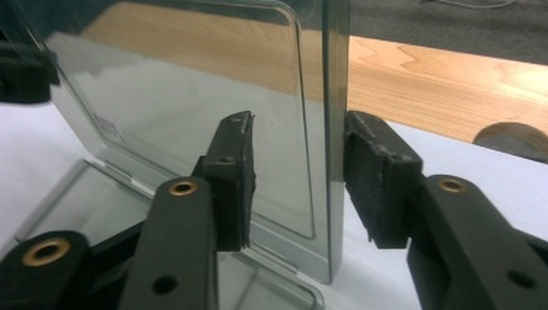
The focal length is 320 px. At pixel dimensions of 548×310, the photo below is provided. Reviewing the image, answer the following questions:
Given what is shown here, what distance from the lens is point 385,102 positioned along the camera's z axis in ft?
0.854

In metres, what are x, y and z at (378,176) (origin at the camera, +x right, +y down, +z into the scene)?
(0.027, 0.006, 0.081)

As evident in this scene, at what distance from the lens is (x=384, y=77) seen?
27.4 cm

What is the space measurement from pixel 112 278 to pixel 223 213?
2.6cm

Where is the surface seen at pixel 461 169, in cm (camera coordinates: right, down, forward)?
(11.6, 0.9, 19.4)

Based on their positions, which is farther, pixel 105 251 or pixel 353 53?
pixel 353 53

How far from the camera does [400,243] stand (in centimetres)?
8.6

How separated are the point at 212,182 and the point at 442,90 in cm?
23.8

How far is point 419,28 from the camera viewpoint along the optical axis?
122.1 cm

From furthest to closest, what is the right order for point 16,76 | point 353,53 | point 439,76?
1. point 353,53
2. point 439,76
3. point 16,76

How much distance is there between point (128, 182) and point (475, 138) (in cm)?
24.6

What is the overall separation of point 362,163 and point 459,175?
13.6cm

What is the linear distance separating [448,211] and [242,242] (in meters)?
0.048

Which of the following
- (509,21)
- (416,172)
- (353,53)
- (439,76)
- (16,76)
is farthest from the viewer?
(509,21)

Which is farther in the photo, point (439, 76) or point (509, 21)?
point (509, 21)

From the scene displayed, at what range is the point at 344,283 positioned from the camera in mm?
180

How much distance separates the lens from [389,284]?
0.569 ft

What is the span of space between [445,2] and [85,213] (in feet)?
4.848

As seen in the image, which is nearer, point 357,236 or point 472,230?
point 472,230

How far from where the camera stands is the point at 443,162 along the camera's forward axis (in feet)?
0.654

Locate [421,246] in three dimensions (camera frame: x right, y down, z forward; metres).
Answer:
(0.035, 0.022, 0.075)

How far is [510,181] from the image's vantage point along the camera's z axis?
183mm

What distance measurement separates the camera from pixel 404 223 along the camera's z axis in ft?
0.269
